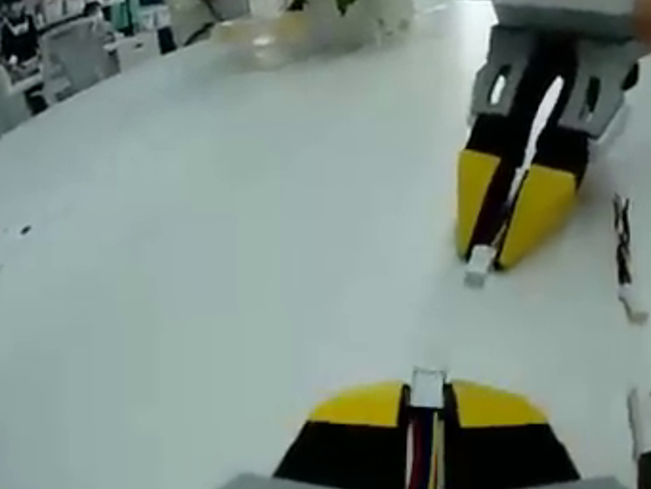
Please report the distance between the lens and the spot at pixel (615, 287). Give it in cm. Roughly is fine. It's 14 centimetres away.
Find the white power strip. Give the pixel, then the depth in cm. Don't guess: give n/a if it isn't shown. n/a
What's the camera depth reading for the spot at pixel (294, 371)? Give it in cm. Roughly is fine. Looks like 15 centimetres.
